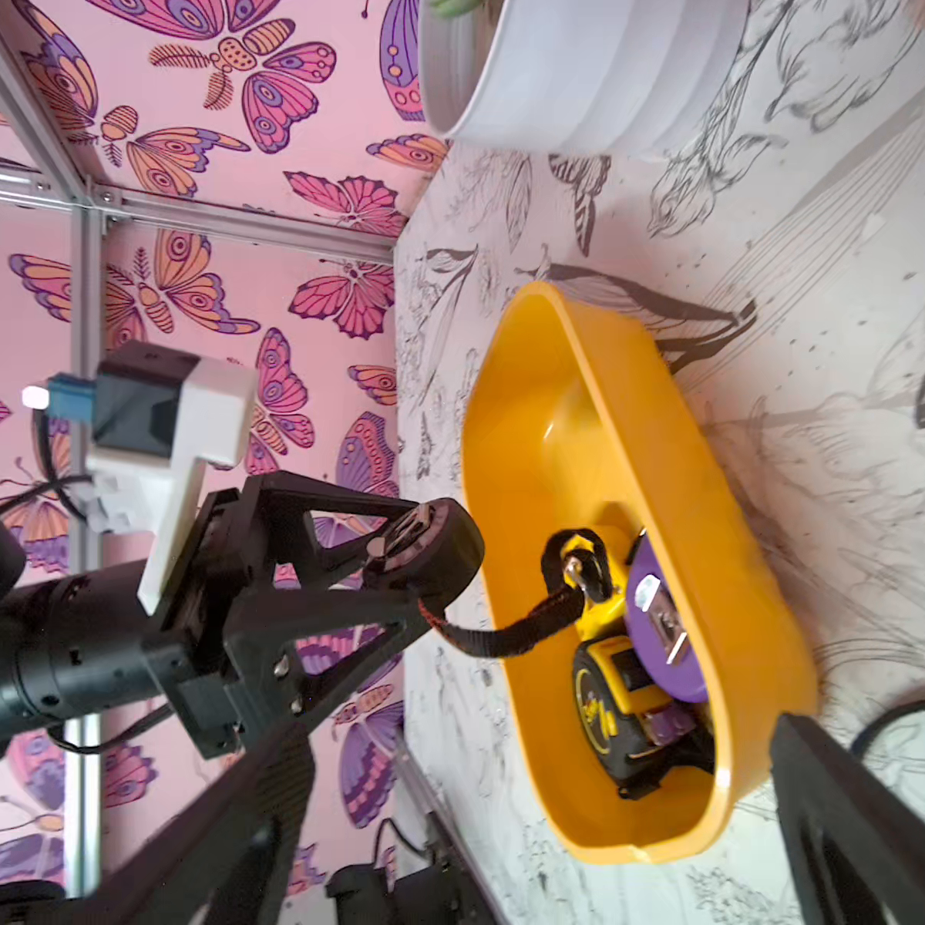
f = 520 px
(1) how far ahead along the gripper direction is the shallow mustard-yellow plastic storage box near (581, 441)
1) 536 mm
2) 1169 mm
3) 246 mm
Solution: 3)
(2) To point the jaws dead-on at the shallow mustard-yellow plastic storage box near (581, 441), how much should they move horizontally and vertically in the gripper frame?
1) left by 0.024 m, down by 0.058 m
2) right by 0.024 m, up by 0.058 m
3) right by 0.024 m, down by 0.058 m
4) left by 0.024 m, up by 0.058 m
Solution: 3)
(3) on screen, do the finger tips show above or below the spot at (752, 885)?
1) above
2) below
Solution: 1)
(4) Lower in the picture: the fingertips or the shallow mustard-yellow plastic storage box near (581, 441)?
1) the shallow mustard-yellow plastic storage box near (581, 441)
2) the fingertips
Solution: 2)
